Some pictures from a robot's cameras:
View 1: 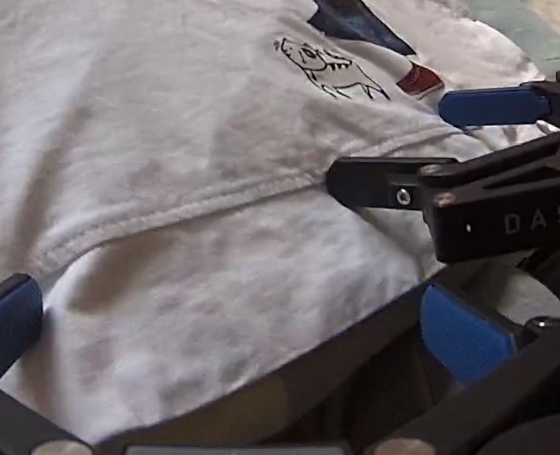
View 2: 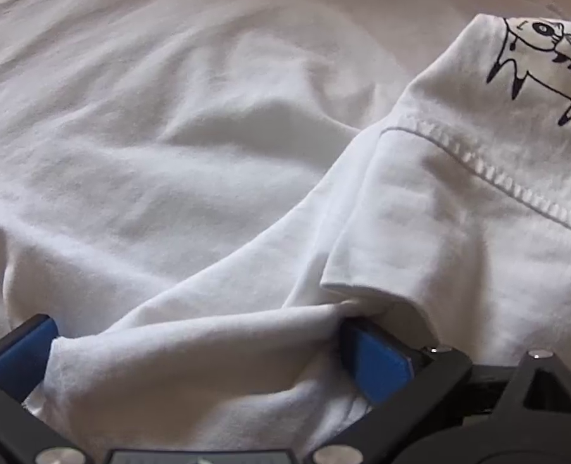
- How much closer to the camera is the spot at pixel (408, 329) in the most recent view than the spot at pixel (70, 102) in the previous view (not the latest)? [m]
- 0.063m
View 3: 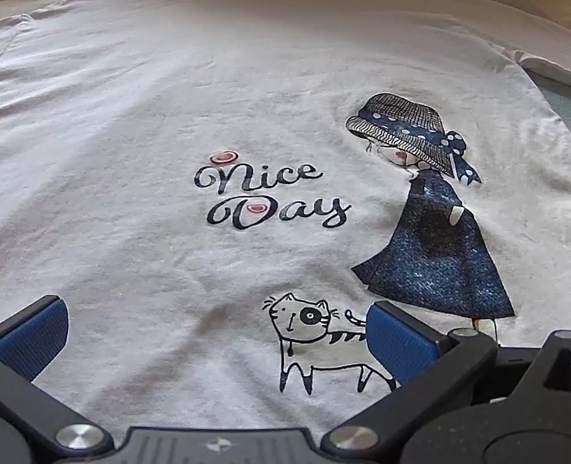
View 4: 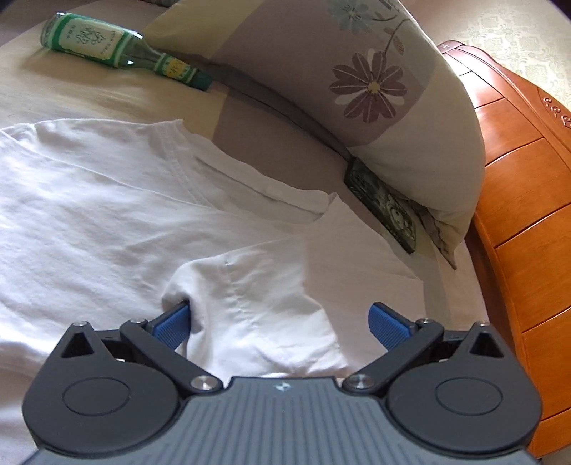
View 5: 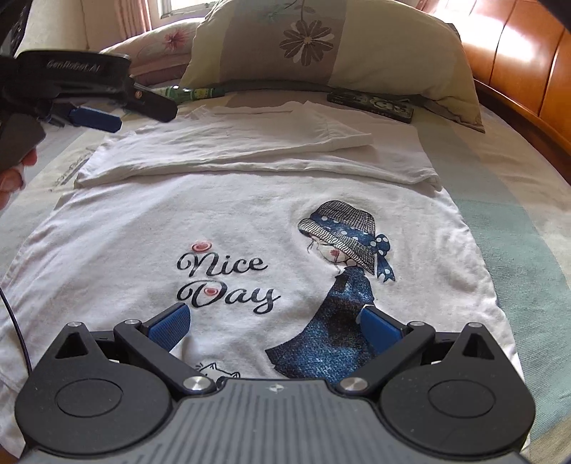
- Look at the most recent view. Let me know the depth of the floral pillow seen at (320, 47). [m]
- 0.407m
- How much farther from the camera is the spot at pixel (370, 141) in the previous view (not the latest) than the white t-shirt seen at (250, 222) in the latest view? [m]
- 0.132m
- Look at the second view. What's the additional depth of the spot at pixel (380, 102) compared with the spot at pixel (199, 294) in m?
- 0.079m
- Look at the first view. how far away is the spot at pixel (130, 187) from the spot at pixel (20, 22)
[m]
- 0.087m
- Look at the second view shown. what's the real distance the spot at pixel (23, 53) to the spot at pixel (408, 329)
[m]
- 0.233m
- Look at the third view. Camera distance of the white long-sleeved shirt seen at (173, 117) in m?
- 0.268m
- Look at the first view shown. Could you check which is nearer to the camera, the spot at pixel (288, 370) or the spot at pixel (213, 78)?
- the spot at pixel (288, 370)
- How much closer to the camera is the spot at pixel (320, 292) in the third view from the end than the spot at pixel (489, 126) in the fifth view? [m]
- 0.220m
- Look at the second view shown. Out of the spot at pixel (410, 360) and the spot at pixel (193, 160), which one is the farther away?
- the spot at pixel (193, 160)
